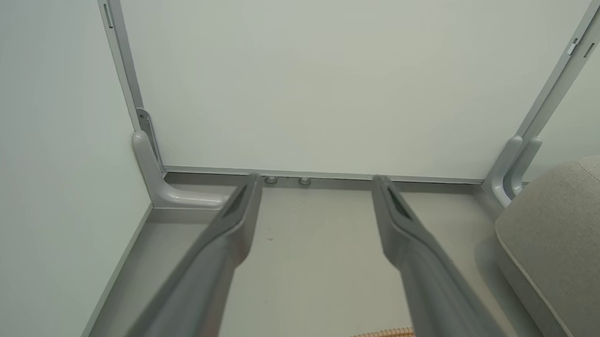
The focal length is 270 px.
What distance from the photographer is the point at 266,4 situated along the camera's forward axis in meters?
0.501

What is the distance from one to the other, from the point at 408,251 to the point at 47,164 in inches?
15.84

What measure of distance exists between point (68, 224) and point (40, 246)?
0.158 feet

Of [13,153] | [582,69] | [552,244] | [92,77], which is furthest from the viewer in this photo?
[582,69]

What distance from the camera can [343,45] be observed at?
0.554 m

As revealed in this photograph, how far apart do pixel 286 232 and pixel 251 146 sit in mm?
232

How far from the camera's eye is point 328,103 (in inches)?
24.70

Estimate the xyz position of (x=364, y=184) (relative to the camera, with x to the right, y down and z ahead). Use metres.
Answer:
(0.207, 0.050, 0.854)

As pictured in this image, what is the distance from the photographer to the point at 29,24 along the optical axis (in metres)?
0.272

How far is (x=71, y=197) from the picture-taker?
355 mm

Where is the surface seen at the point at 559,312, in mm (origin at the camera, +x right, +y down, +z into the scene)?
(445, 249, 428)

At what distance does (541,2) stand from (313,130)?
1.807 feet

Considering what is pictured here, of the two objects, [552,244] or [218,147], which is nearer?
[552,244]

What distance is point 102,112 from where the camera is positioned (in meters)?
0.411

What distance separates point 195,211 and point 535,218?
74.3 centimetres

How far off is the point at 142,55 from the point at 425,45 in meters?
0.582

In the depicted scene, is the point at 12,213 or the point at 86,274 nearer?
the point at 12,213

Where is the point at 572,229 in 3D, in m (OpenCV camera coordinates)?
(0.454, 0.103, 0.420)

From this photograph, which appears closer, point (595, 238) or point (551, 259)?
point (595, 238)

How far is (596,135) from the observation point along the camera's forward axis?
2.382ft

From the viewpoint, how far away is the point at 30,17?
27.3cm

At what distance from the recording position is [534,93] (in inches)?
25.30

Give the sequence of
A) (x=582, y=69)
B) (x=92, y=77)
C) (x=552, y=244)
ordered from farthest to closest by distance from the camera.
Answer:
(x=582, y=69) > (x=552, y=244) > (x=92, y=77)
